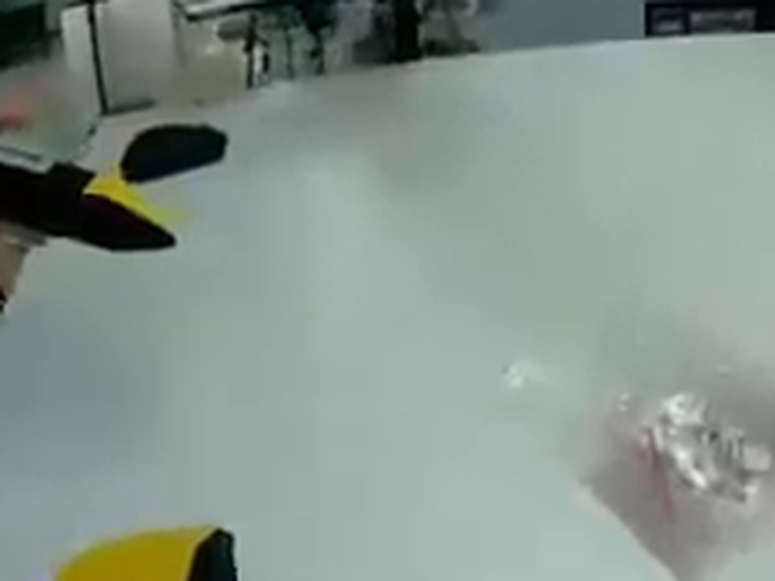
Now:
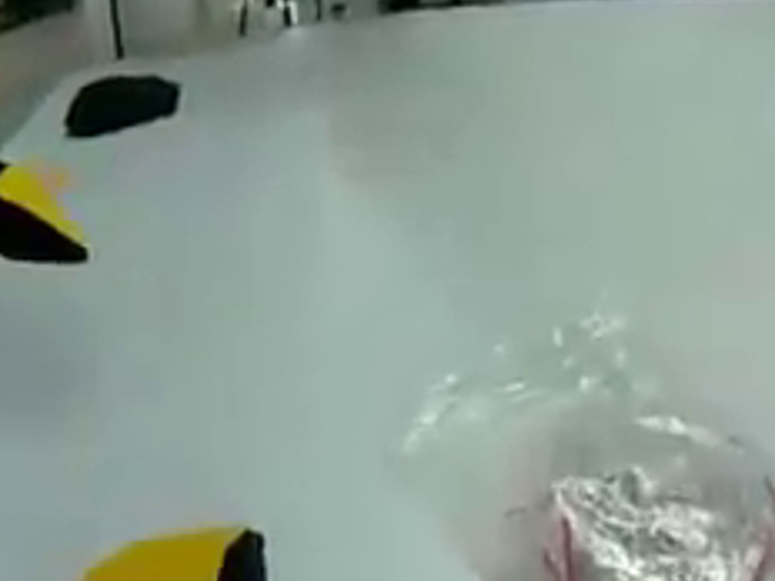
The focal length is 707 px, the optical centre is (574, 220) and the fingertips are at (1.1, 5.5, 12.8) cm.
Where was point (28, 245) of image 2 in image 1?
[130, 239]
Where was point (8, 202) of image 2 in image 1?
[108, 200]
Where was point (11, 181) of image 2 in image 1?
[104, 186]
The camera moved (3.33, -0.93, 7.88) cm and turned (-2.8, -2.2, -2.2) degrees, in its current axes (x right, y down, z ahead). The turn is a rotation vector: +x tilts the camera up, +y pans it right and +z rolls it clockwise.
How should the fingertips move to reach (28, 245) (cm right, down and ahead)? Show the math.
Match in image 1: (130, 239)
Lens distortion: too large to triangulate
Estimated depth ~ 19.5 cm
Right of the camera ~ -19.3 cm
Down from the camera ~ 0.9 cm
From the fingertips = (right, down, depth) - fingertips = (-19.3, 0.9, 19.5) - (1.1, 5.5, 12.8) = (-20.4, -4.6, 6.7) cm
Between the fingers? no
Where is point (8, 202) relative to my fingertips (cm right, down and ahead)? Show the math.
Match in image 1: (108, 200)
Lens distortion: too large to triangulate
Estimated depth ~ 19.0 cm
Right of the camera ~ -20.0 cm
Down from the camera ~ -0.7 cm
From the fingertips = (right, down, depth) - fingertips = (-20.0, -0.7, 19.0) - (1.1, 5.5, 12.8) = (-21.1, -6.2, 6.2) cm
Between the fingers? no
